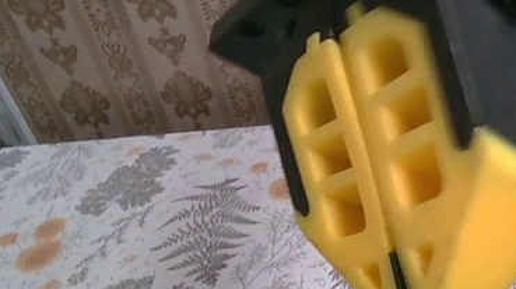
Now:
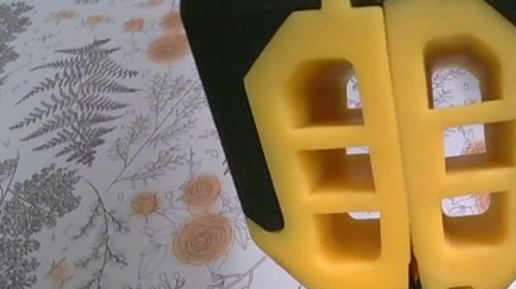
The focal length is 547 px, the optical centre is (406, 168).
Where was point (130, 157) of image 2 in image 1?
[248, 280]
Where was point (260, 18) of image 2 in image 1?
moved
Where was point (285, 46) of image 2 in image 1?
moved
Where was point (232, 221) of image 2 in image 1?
out of view
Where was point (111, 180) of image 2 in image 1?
out of view
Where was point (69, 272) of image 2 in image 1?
out of view
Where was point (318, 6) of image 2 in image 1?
moved
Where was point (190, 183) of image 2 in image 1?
out of view
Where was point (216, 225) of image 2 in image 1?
out of view
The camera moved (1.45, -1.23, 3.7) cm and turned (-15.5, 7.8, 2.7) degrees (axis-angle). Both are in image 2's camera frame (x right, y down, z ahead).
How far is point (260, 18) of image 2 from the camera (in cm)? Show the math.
In image 1: it moved, so can't triangulate
Depth ≈ 7.0 cm
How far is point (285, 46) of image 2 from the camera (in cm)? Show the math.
In image 1: it moved, so can't triangulate
Depth ≈ 7.2 cm
